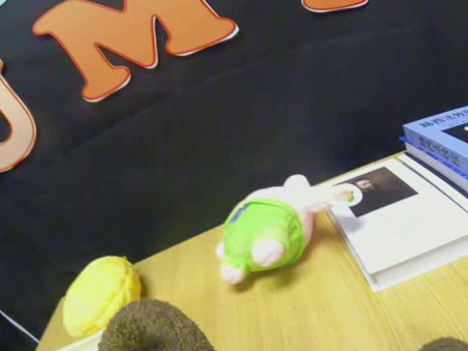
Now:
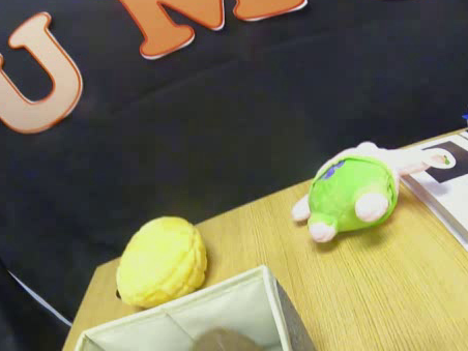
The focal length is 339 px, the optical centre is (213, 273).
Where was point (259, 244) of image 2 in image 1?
[189, 282]
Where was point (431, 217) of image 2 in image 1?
[345, 255]
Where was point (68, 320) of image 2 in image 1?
[38, 343]
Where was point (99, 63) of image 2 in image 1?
[49, 105]
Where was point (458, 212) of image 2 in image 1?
[363, 251]
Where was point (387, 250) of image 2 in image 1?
[295, 290]
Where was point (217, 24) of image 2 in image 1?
[151, 62]
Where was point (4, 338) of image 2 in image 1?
out of view
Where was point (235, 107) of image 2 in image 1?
[173, 144]
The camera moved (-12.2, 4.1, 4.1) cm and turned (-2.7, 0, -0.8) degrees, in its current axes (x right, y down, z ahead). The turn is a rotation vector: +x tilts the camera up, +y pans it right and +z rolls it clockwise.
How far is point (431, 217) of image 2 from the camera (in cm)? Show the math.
In image 1: (345, 255)
Lens distortion: too large to triangulate
Depth by eye ≈ 40.8 cm
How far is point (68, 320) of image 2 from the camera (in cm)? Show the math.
In image 1: (38, 343)
Lens distortion: too large to triangulate
Depth by eye ≈ 103.7 cm
